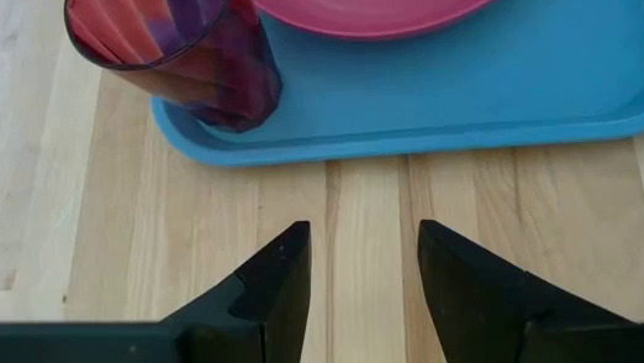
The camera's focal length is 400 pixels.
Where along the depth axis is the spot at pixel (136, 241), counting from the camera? Close to 29 centimeters.
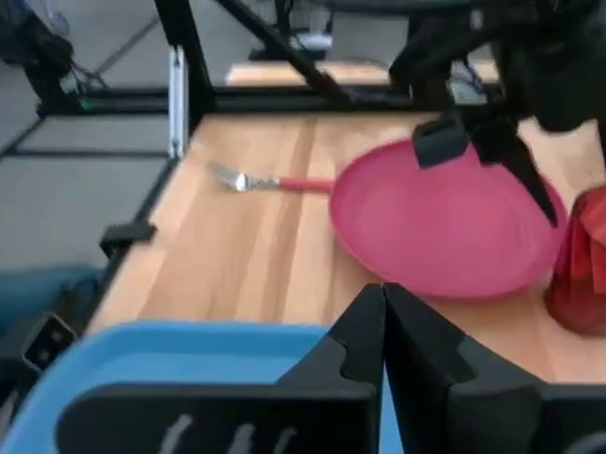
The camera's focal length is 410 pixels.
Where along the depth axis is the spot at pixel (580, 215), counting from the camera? Close to 30 centimeters.
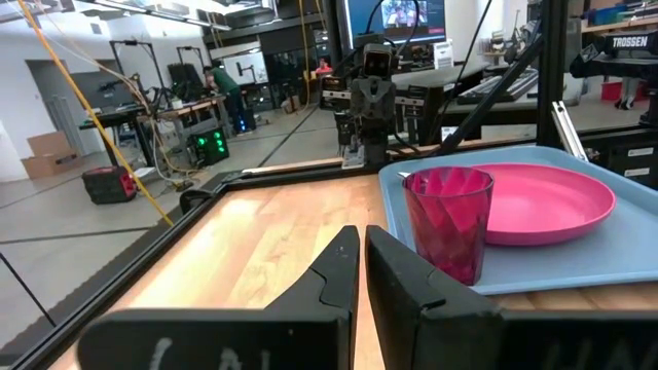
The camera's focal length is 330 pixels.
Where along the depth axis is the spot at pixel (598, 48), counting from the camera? Close to 82 centimeters.
